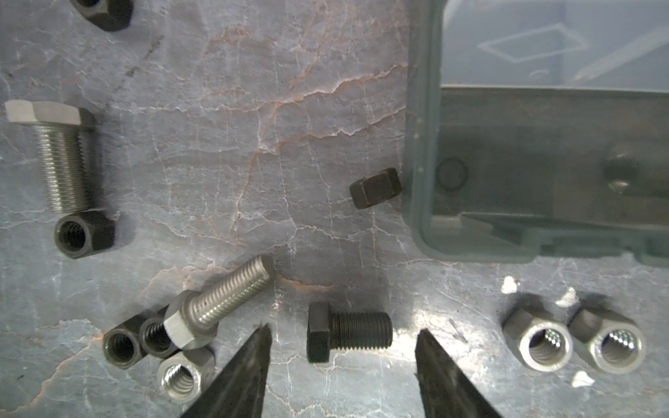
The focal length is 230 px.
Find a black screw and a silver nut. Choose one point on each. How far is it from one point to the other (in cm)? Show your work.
Black screw: pixel (359, 330), depth ≈ 10.8 cm
Silver nut: pixel (540, 343), depth ≈ 11.7 cm
Offset in the image plane ≈ 9.3 cm
Depth offset = 11.7 − 10.8 = 0.9 cm
Distance = √(offset in the image plane² + depth offset²) = √(9.3² + 0.9²) = 9.3 cm
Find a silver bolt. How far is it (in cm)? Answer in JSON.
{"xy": [66, 170], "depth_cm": 11.6}
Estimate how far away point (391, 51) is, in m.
0.115
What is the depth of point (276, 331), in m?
0.127
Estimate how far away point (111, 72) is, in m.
0.124
